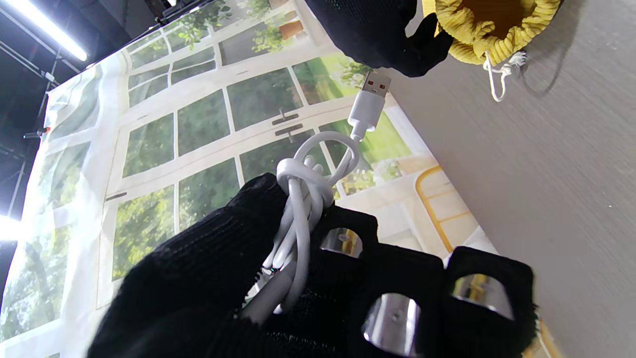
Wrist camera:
Answer this for the image: the spot at (437, 136) closer to the camera than the spot at (98, 18)?
Answer: Yes
What distance separates the spot at (451, 242) from the camera? Use a full sentence.
Answer: The camera depth at the spot at (451, 242) is 481 mm.
For this image, determine the depth of the spot at (405, 24). Use a full sentence.
Answer: The distance from the camera to the spot at (405, 24) comes out to 254 mm.
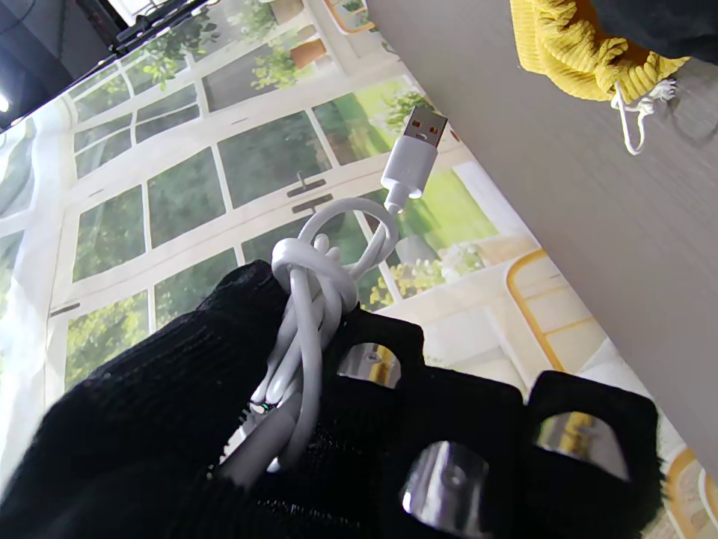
Answer this for the image: the spot at (99, 337) closer to the camera than the spot at (563, 94)?
Answer: No
What distance separates the spot at (286, 205) from the camera? Use a full sentence.
Answer: The camera depth at the spot at (286, 205) is 655 mm.
For this image, determine the depth of the spot at (278, 58). Use a full sentence.
Answer: The distance from the camera to the spot at (278, 58) comes out to 864 mm.
